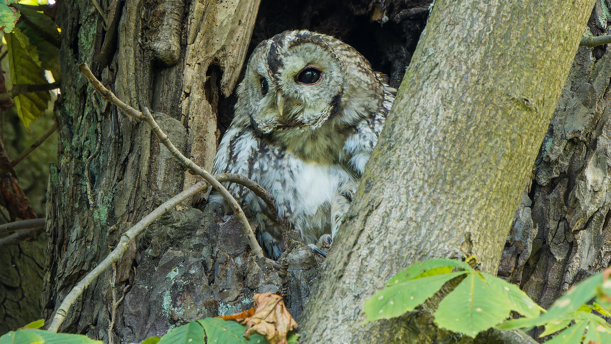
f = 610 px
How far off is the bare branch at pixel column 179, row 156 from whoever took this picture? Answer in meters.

0.627 meters

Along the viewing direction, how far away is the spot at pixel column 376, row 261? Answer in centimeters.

51.2 centimeters

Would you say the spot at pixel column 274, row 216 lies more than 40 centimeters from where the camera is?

yes

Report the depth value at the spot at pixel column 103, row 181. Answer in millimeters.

806 millimeters

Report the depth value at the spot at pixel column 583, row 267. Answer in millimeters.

732 millimeters

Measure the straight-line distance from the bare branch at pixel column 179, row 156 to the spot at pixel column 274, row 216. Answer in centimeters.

26.6 centimeters

